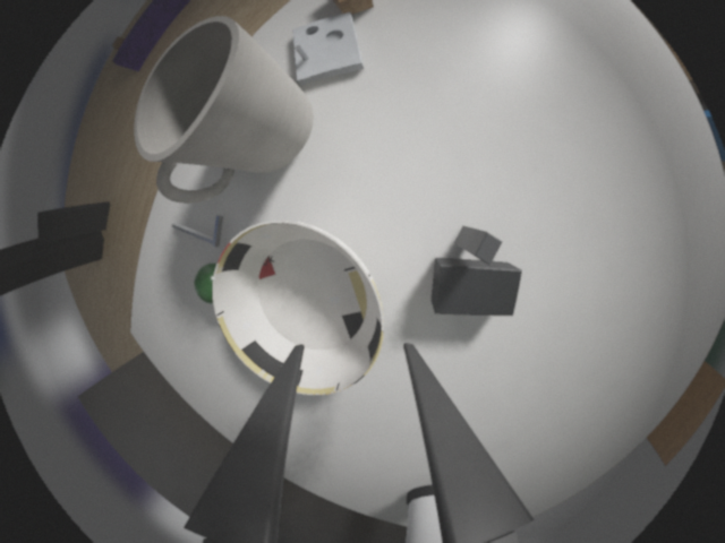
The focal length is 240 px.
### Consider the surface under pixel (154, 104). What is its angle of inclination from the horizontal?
roughly 89 degrees

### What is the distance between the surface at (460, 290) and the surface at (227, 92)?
roughly 17.5 cm

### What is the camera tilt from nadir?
roughly 17 degrees

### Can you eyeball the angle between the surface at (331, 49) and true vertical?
roughly 90 degrees

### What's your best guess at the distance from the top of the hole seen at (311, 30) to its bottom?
roughly 0.8 cm

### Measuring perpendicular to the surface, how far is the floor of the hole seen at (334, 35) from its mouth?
roughly 0.4 cm

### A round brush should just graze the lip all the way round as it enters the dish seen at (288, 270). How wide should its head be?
roughly 13.4 cm

